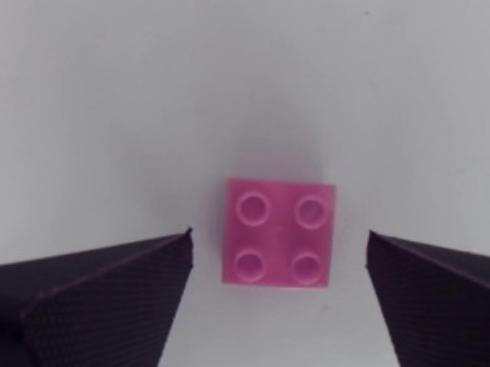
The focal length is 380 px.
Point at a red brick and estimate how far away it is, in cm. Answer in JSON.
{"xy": [280, 233], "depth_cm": 10.3}
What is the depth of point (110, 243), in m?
0.12
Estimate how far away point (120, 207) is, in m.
0.12
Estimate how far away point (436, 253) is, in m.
0.08
